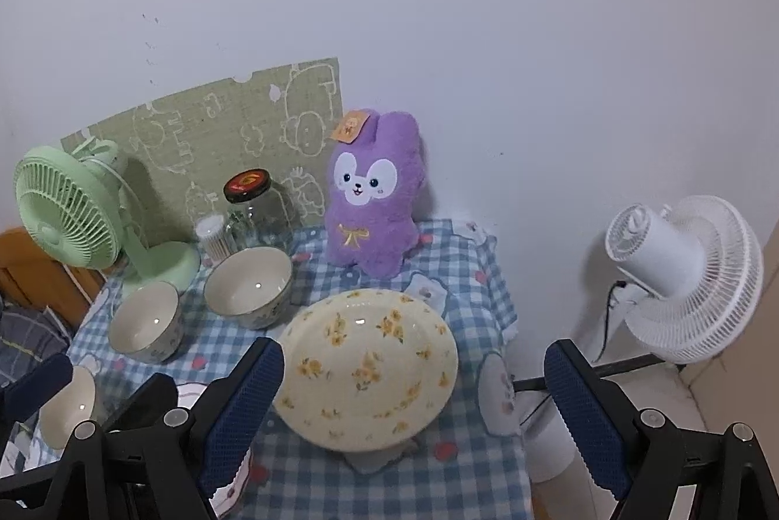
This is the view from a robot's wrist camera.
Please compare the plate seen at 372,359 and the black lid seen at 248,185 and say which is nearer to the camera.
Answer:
the plate
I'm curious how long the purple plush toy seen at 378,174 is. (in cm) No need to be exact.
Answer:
22 centimeters
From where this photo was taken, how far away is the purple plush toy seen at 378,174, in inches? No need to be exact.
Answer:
17 inches
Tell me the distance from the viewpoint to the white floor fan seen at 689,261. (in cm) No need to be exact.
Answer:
42 centimeters
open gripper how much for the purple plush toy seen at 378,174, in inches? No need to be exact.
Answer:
4 inches
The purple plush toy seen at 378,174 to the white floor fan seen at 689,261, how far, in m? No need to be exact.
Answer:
0.47 meters
